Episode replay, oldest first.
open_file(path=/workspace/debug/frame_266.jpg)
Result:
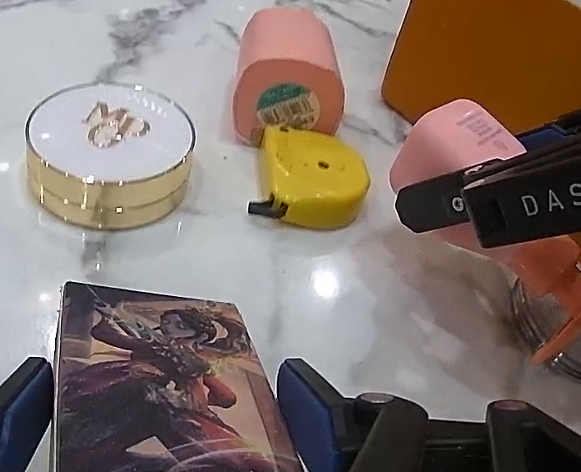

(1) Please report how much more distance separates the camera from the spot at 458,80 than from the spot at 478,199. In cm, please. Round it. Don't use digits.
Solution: eighteen centimetres
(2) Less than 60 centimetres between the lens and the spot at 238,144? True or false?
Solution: true
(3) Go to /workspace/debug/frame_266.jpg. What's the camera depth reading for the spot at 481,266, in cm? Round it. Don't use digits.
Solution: thirty centimetres
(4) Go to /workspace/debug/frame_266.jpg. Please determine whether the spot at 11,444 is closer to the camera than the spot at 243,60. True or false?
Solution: true
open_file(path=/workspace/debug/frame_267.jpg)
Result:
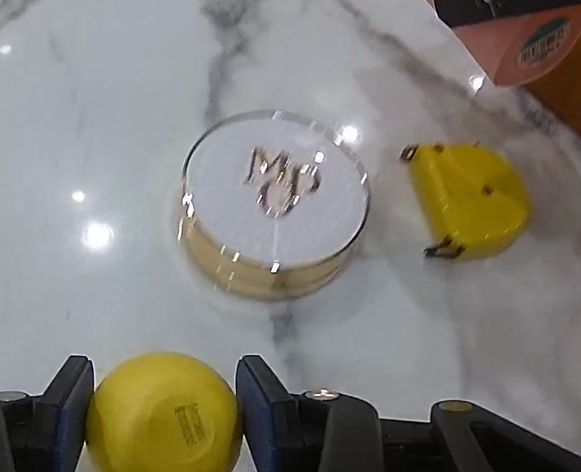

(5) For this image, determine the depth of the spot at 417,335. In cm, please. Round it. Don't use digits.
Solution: twenty-five centimetres
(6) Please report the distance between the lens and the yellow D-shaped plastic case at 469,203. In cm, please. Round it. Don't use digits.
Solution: twenty-seven centimetres
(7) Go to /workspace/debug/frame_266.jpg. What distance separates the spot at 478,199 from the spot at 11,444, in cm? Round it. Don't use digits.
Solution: thirteen centimetres
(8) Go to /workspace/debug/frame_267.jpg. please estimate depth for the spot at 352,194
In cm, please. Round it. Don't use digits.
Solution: twenty-five centimetres
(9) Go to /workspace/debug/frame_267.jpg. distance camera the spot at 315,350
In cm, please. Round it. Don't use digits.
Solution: twenty-four centimetres
